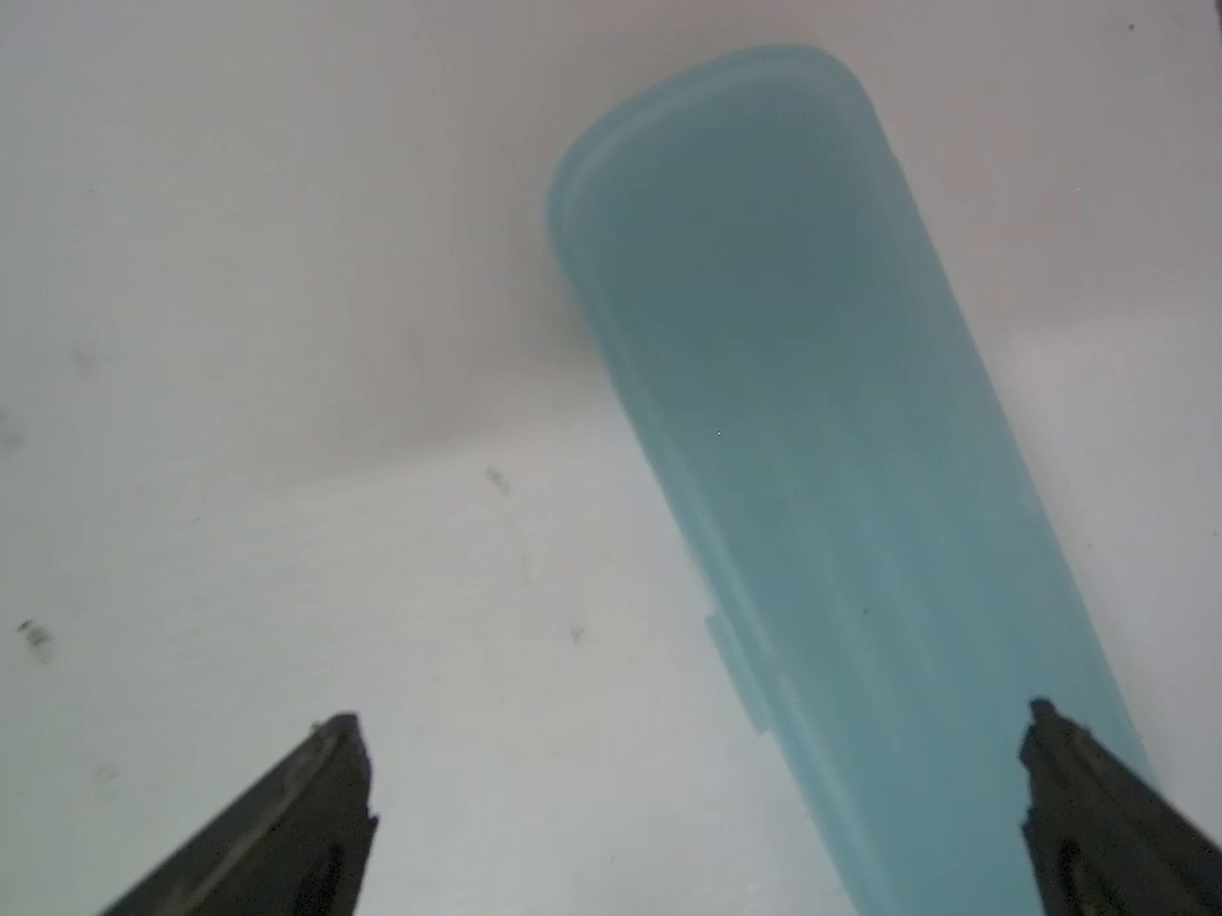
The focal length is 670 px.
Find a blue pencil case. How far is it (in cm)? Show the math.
Pixel: (812, 453)
Endpoints: (708, 590), (1023, 458)
Apparent size = √((1023 - 708)² + (590 - 458)²) = 342 px
Actual size ≈ 8.5 cm
Distance from the camera = focal length · actual size / apparent size = 670 · 8.5 / 342 = 16.7 cm
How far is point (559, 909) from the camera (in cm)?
14.9
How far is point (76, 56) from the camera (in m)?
0.134
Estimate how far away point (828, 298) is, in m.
0.158
